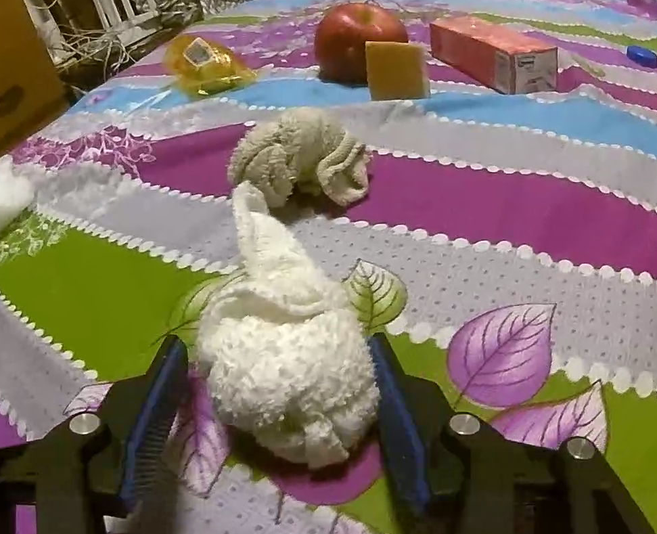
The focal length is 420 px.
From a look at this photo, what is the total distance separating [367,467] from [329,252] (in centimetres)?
8.9

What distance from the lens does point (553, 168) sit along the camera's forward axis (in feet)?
0.619

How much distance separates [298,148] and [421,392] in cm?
10.8

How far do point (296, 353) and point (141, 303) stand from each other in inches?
3.74

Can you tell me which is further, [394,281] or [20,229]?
[20,229]

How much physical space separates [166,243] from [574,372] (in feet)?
0.576

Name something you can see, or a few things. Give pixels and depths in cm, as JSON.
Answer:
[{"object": "striped tablecloth", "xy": [579, 216], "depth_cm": 16.2}]

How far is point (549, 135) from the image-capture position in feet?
0.699

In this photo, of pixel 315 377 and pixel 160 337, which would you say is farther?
pixel 160 337

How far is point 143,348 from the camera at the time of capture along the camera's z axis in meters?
0.142

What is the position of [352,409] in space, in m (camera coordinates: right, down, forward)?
(0.006, 0.034, 0.095)

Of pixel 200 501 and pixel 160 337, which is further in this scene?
pixel 160 337

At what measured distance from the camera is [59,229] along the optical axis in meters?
0.211

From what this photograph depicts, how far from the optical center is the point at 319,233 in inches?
6.91

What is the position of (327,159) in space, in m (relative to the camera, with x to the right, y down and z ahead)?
(0.000, -0.044, 0.168)

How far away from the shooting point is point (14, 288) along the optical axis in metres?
0.178

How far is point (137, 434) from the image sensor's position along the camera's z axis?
0.073 meters

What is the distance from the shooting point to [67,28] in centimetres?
106.2
